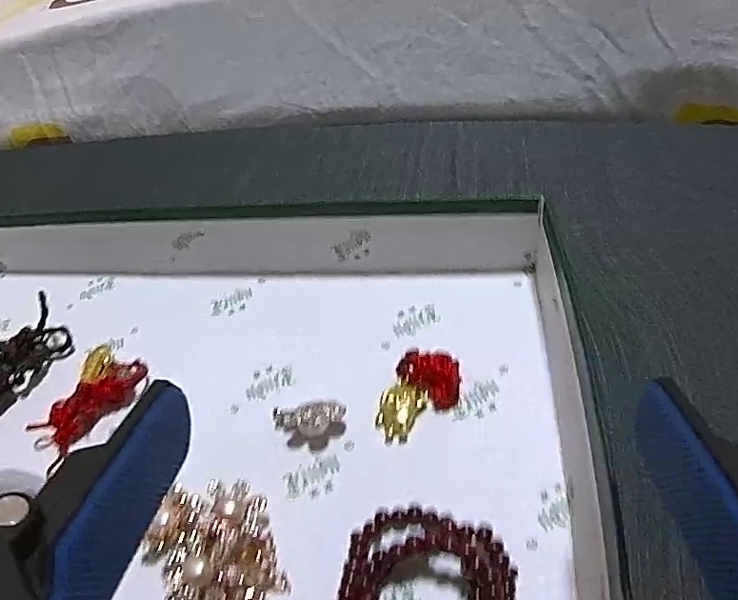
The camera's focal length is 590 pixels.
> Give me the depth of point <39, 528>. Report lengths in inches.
around 2.9 in
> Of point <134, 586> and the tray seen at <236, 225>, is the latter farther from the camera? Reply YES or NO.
YES
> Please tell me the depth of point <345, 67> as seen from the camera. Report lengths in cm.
around 39.5 cm
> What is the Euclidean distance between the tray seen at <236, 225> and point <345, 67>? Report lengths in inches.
around 8.3 in
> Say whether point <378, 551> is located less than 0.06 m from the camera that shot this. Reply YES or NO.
NO
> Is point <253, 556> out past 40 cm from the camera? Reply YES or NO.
NO
